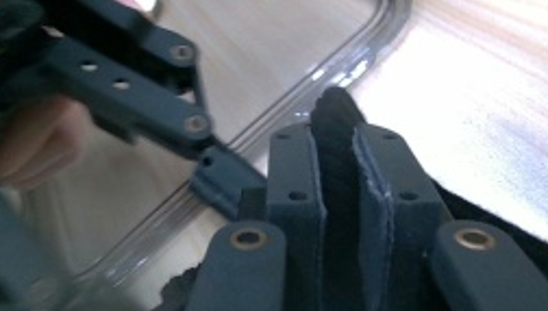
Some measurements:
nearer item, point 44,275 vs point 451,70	point 44,275
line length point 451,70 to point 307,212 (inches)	4.5
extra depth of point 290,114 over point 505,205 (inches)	2.2
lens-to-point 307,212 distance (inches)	3.0
